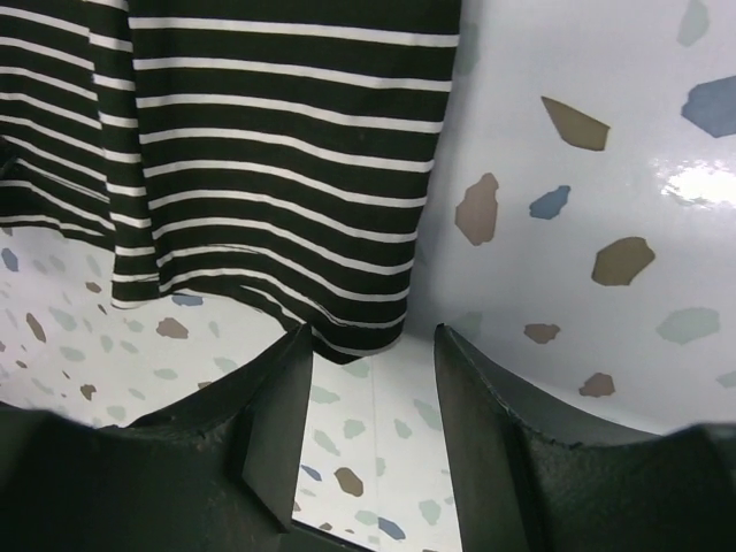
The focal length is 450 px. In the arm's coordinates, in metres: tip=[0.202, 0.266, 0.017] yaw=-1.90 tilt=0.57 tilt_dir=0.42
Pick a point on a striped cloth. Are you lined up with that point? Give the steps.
Striped cloth: at (242, 146)
Spot straight below the gripper: (373, 337)
Error right in the picture ≈ -0.038 m
Error up in the picture ≈ 0.060 m
Picture right, in the arm's axes = (cos(yaw), sin(yaw)) = (cos(-1.90), sin(-1.90)) = (-0.323, -0.946)
Picture up, in the arm's axes = (-sin(yaw), cos(yaw)) = (0.946, -0.323)
Move = error right × picture right + error up × picture up = -0.038 × (-0.323, -0.946) + 0.060 × (0.946, -0.323) = (0.069, 0.017) m
Goal = tip + move = (0.202, 0.266) + (0.069, 0.017) = (0.271, 0.283) m
Distance to move = √(0.069² + 0.017²) = 0.071 m
Lined up (within 0.02 m)? 0.071 ≥ 0.02, so no
